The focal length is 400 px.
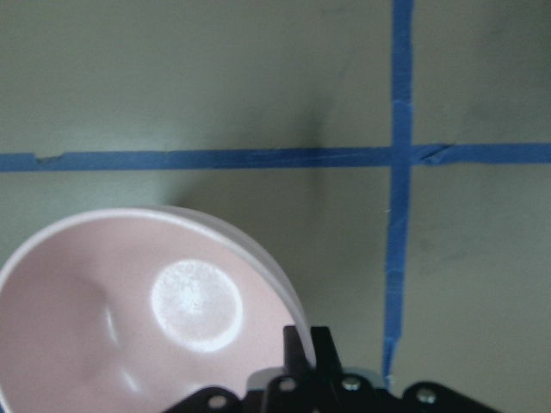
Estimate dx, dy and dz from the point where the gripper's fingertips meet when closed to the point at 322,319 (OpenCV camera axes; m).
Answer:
(0.013, 0.004, 0.056)

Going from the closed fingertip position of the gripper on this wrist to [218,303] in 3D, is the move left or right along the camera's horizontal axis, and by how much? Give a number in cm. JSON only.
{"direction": "left", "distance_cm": 3.9}

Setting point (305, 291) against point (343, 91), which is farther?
point (305, 291)

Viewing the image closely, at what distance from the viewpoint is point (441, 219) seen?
19.9 centimetres

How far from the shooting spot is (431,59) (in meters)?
0.182

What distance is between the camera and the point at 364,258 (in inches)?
8.14

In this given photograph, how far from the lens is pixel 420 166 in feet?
0.635

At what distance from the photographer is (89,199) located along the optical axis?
0.208m

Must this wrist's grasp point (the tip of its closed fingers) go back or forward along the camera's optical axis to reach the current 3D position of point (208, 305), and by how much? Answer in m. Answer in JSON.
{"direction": "forward", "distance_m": 0.029}

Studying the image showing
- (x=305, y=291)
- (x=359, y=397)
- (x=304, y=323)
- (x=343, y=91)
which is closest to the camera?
(x=359, y=397)

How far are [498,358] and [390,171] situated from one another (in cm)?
12.0

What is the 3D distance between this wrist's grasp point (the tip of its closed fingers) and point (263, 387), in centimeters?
4.7

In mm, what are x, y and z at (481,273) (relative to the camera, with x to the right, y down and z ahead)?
(105, 34, 205)

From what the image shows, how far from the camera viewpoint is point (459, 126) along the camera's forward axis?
188 mm

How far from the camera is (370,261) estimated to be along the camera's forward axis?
207mm

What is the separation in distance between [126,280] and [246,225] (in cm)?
6.2

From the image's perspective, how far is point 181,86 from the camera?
19.1cm

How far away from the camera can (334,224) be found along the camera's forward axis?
8.00 inches

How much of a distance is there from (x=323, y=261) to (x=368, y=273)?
24mm

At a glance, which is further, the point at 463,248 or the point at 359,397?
the point at 463,248

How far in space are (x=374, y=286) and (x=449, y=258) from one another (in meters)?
0.040

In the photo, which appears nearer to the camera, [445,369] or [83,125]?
[83,125]

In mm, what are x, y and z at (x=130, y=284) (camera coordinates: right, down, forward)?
(-68, 36, 185)

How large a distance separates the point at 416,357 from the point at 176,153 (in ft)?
0.551

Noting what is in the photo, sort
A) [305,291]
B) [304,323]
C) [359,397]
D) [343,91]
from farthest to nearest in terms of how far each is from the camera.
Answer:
[305,291], [343,91], [304,323], [359,397]

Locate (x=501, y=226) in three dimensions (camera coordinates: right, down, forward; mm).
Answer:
(111, 10, 198)

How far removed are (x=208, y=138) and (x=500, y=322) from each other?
17.9 cm
